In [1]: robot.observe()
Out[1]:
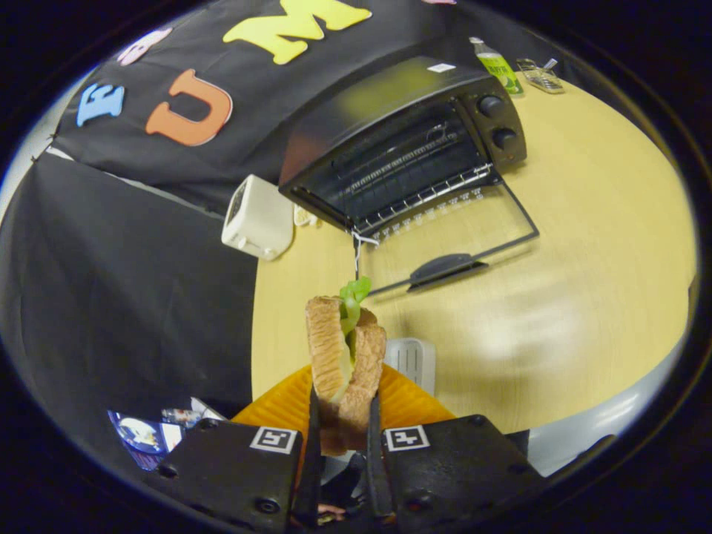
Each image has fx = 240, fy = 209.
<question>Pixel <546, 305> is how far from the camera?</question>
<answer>201mm</answer>
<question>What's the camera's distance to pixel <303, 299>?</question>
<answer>475mm</answer>
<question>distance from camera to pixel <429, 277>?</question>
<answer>291mm</answer>
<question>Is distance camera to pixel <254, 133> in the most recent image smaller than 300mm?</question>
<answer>no</answer>
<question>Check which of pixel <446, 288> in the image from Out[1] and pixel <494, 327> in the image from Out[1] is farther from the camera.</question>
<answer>pixel <446, 288> in the image from Out[1]</answer>
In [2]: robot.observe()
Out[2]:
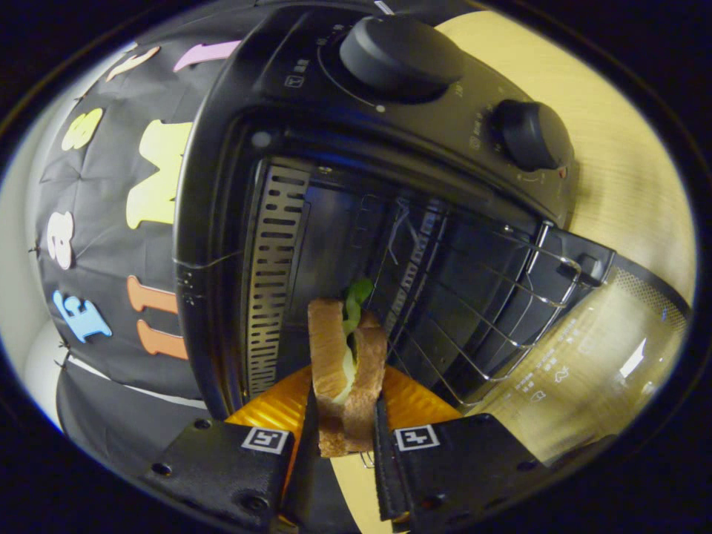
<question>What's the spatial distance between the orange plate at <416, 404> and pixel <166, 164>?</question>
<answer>703mm</answer>
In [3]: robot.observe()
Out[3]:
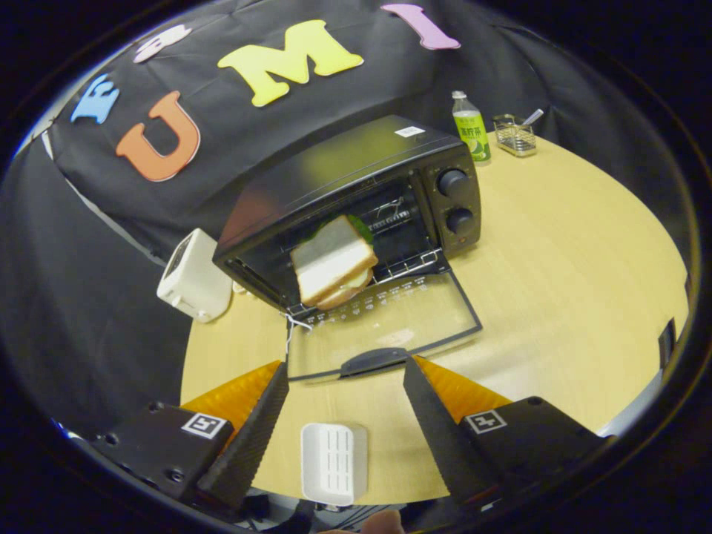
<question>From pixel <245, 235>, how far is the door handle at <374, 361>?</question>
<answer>224mm</answer>
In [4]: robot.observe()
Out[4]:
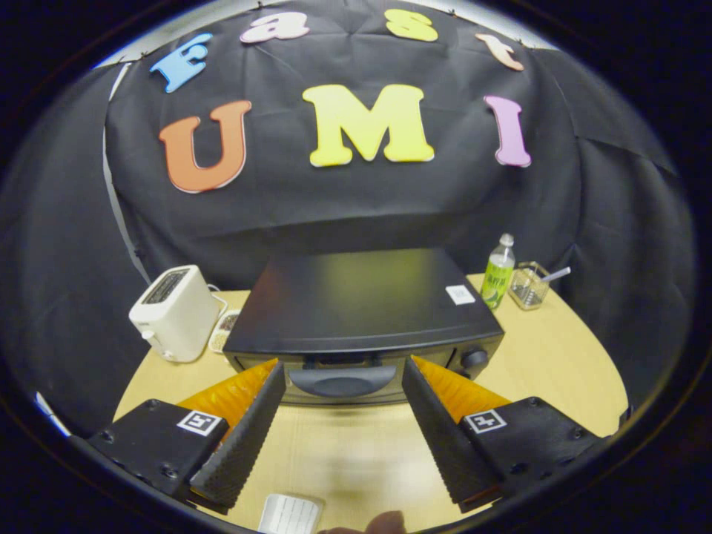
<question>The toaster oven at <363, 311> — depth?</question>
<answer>271mm</answer>
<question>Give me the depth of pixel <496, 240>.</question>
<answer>744mm</answer>
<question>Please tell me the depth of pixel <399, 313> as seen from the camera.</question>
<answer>266mm</answer>
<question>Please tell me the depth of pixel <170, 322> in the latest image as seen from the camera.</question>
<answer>319mm</answer>
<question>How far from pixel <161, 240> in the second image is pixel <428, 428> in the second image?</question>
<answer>686mm</answer>
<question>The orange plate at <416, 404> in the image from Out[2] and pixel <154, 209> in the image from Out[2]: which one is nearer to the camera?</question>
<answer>the orange plate at <416, 404> in the image from Out[2]</answer>
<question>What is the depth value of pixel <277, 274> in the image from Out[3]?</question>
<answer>346mm</answer>
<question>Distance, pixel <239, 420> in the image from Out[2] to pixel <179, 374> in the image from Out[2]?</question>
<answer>849mm</answer>
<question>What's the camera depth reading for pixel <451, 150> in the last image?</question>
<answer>605mm</answer>
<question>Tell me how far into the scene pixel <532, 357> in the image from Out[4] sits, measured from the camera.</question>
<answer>335mm</answer>
